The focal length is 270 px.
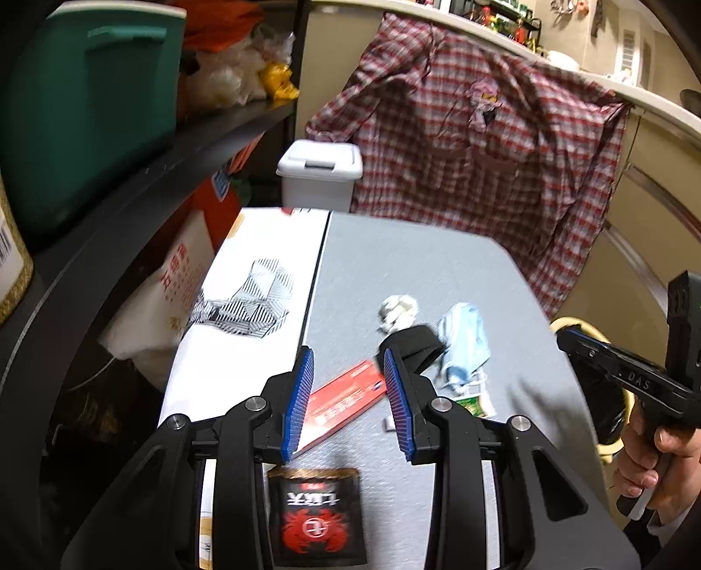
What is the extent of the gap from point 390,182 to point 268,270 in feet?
2.05

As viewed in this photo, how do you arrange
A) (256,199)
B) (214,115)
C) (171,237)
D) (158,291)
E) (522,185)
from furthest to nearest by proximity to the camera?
(256,199) → (522,185) → (214,115) → (171,237) → (158,291)

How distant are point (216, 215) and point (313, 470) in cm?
42.7

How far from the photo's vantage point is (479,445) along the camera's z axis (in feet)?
0.20

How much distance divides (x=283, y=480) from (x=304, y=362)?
0.434 feet

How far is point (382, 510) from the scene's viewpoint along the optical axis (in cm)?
15.4

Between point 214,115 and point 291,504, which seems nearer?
point 291,504

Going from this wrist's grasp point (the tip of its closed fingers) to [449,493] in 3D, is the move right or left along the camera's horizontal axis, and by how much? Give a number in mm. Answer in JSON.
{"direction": "right", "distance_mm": 23}

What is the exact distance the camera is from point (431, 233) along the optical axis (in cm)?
45.2

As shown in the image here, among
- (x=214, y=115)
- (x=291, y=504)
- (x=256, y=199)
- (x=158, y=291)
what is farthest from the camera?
(x=256, y=199)

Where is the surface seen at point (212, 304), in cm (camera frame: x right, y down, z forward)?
(-15.2, 2.1, 26.8)

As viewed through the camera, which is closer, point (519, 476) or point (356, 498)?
point (519, 476)

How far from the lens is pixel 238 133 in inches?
12.15

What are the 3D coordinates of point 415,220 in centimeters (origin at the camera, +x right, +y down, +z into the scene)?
(22.4, -22.5, 89.5)

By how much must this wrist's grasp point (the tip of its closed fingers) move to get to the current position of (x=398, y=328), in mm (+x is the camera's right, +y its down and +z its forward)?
(50, 11, 149)

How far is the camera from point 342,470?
17.5cm

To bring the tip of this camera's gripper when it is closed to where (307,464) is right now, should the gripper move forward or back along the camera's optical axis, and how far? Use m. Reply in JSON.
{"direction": "forward", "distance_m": 0.046}

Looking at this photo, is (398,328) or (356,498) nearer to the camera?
(356,498)

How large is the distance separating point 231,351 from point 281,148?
2.199 feet

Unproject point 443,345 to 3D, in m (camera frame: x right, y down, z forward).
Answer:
(0.087, 0.057, 0.242)

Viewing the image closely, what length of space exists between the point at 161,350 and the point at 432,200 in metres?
0.85

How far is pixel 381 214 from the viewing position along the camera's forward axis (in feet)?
2.82

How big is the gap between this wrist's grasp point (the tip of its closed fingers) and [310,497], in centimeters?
12.8

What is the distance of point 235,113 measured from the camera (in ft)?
1.24

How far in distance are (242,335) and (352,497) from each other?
0.18 m

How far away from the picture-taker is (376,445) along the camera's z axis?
0.20 metres

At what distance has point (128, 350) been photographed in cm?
20.3
